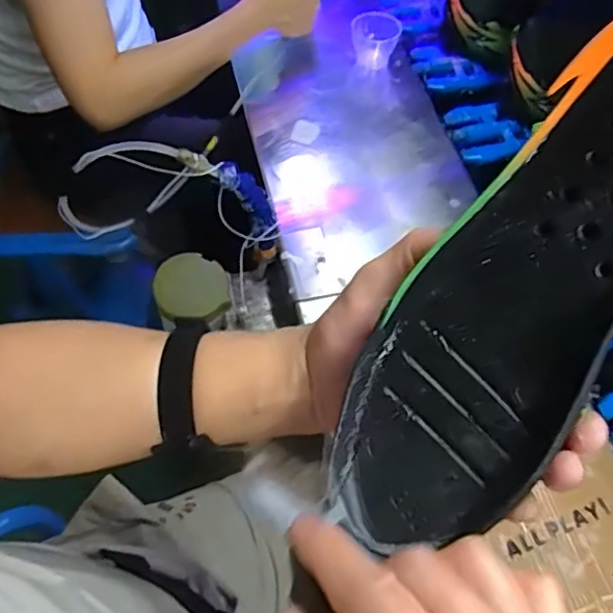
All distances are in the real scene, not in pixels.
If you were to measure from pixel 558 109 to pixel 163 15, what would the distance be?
3.082 ft

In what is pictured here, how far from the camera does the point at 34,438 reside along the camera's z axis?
345 mm

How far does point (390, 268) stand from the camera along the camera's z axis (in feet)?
1.003

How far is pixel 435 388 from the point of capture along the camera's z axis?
28.9 cm

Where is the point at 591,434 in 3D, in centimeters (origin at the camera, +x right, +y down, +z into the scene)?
(11.7, 5.2, 24.5)

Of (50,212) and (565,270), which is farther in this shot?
(50,212)

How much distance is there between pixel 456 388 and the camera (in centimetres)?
28.3

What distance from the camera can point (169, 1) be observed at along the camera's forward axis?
99.8cm

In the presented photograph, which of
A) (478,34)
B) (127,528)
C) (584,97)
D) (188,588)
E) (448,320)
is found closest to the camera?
(584,97)

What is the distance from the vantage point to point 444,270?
0.957 ft

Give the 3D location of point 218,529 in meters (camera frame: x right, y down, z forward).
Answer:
(-0.088, 0.223, 0.599)

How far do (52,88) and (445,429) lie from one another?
741 mm

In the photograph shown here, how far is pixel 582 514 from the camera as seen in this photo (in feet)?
1.639

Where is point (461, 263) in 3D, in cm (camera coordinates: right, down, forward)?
(7.5, -2.1, 28.7)

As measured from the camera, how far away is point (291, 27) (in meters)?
0.758

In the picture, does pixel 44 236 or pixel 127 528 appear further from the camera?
pixel 44 236

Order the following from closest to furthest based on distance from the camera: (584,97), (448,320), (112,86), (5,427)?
(584,97)
(448,320)
(5,427)
(112,86)

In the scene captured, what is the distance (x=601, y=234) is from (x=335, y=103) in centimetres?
57.8

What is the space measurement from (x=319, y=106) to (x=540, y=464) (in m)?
0.627

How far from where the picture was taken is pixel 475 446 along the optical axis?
0.272m

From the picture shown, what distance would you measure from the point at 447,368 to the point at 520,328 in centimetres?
3.9

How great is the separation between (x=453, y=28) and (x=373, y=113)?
22.8 centimetres
